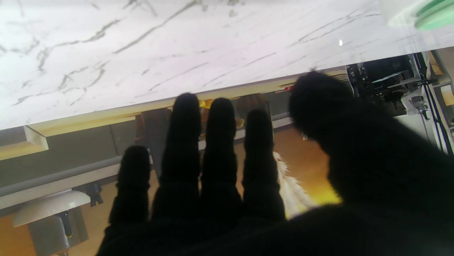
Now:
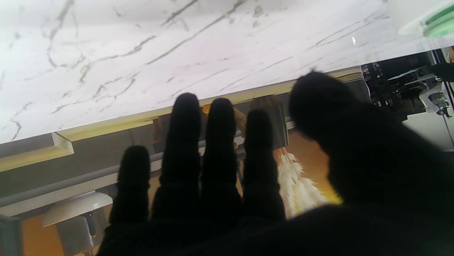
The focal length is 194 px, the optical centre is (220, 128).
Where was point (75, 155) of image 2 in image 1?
[48, 152]
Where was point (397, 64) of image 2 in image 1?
[381, 67]
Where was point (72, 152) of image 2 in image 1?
[46, 148]
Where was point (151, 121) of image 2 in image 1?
[133, 117]
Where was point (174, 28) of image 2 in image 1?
[139, 12]
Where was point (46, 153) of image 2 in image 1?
[17, 149]
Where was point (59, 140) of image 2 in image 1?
[32, 135]
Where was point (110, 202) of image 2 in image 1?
[88, 201]
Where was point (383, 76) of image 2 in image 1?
[368, 78]
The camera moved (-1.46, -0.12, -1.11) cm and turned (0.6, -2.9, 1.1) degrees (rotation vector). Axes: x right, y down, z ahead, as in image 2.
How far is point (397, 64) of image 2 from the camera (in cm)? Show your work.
In image 1: (381, 67)
Lens distortion: small
Without the rotation = (381, 67) rotated by (-0.6, 2.9, -1.1) degrees = (396, 63)
Disparity in x = 396 - 397 = -1 px, too small to triangulate
Depth ≈ 227.2 cm
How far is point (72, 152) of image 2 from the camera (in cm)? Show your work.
In image 1: (46, 148)
Lens distortion: small
Without the rotation = (46, 148) rotated by (-0.6, 2.9, -1.1) degrees = (63, 152)
Disparity in x = 63 - 72 = -9 px, too small to triangulate
Depth ≈ 48.9 cm
